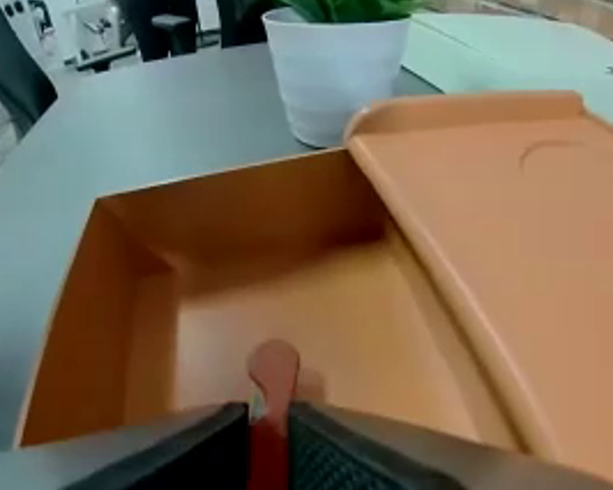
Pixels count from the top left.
nearer item, the point at (273, 79) vs the orange box near (58, 327) = orange box near (58, 327)
nearer item, the point at (383, 33) vs the point at (512, 268) = point at (512, 268)
nearer item, the point at (487, 185) vs the point at (65, 95) = point at (487, 185)
